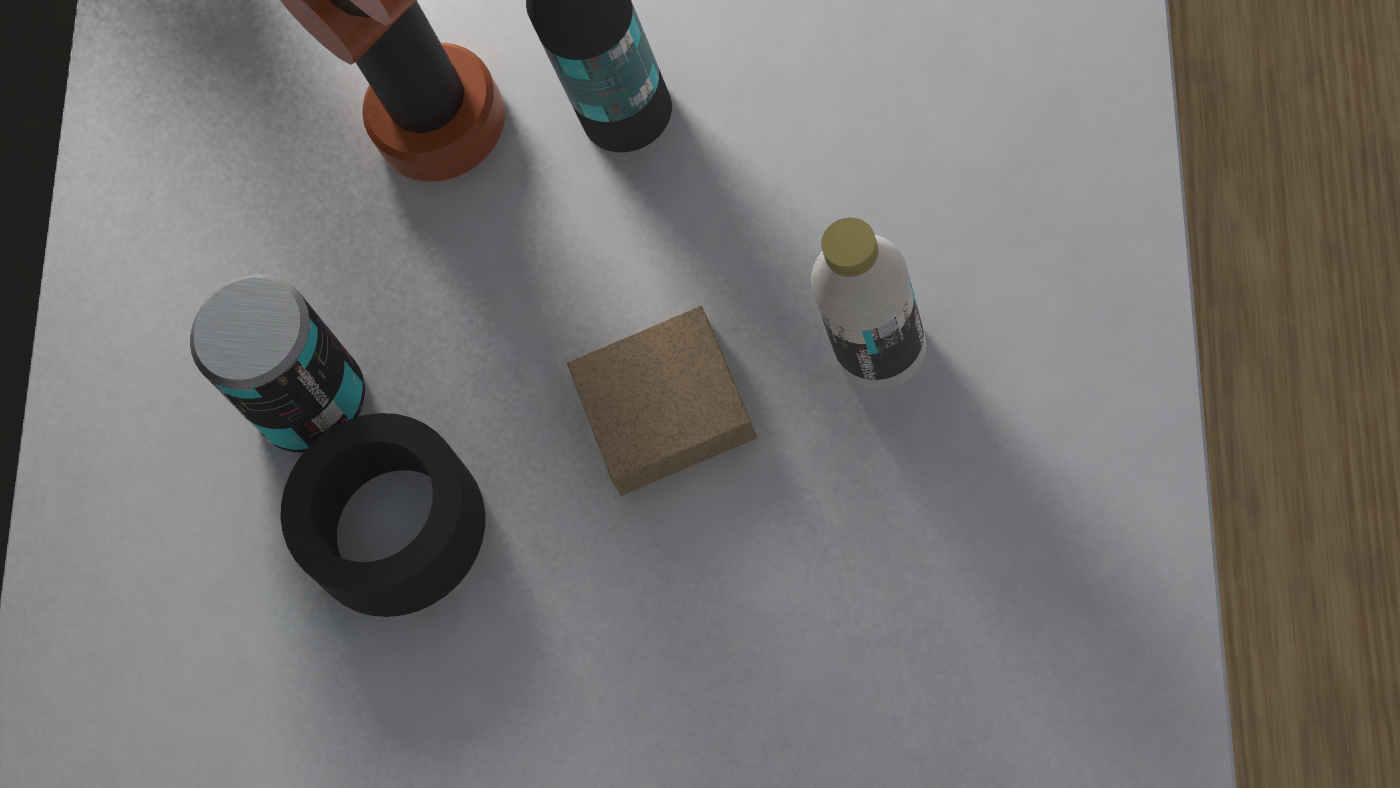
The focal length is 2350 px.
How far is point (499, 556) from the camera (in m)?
1.409
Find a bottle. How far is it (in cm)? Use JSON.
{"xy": [868, 306], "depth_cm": 130.7}
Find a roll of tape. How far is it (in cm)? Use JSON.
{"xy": [352, 468], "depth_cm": 142.4}
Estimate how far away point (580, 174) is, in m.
1.502
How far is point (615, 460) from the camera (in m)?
1.391
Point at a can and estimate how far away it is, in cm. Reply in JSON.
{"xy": [276, 361], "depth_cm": 136.4}
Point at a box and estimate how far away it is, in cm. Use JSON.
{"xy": [661, 401], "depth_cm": 140.0}
